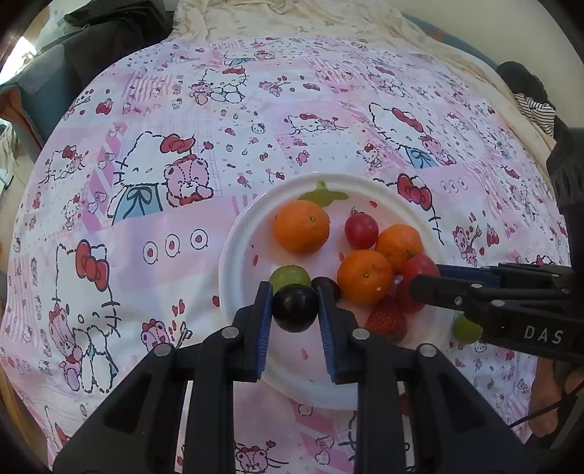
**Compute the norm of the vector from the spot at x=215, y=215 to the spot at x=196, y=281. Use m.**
Approx. 0.054 metres.

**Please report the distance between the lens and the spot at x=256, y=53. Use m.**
Approx. 0.359 metres.

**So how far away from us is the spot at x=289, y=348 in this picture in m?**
Approx. 0.147 metres.

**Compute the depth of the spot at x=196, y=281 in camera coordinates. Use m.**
Approx. 0.155 metres.

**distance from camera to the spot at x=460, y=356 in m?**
Approx. 0.150 metres.

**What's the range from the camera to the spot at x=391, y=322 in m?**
Approx. 0.140 metres.

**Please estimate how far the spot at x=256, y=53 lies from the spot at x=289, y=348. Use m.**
Approx. 0.519 metres.

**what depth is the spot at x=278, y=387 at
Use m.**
Approx. 0.115 metres.

